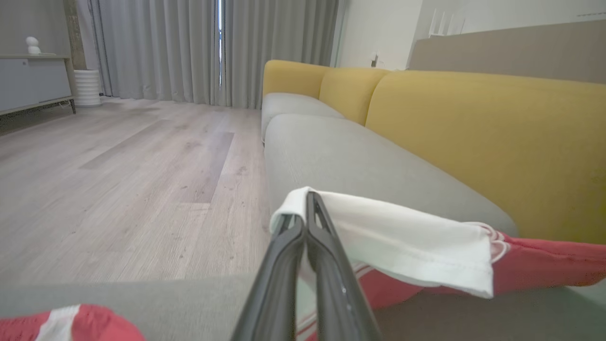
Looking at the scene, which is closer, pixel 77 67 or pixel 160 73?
pixel 77 67

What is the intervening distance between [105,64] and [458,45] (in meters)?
3.660

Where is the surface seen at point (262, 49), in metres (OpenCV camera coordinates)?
(-0.525, -1.722, 2.996)

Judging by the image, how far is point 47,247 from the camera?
0.695 meters

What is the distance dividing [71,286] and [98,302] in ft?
0.122

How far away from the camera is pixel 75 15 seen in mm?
1990

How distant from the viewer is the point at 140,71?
284.9 cm

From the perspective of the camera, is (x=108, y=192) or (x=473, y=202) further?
(x=108, y=192)

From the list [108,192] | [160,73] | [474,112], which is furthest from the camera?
[160,73]

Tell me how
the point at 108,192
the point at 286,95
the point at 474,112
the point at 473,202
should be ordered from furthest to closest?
the point at 286,95
the point at 108,192
the point at 474,112
the point at 473,202

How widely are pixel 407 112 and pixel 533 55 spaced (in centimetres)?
48.9

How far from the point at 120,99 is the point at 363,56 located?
2.882 metres

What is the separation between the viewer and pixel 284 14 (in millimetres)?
2873

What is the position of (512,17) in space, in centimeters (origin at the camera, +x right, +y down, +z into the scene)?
(108.6, -84.8, 112.6)

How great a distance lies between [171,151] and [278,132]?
901 millimetres

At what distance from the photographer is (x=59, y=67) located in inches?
70.36

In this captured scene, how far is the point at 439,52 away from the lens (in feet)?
4.299

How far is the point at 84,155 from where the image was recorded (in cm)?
130.5

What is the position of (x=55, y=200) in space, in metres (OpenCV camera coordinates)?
(-1.021, 0.082, 0.906)

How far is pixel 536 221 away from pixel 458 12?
1.528 meters

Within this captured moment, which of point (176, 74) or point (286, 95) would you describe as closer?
point (286, 95)

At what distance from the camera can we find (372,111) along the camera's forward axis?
1401mm

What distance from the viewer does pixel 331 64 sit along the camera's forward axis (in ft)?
10.402
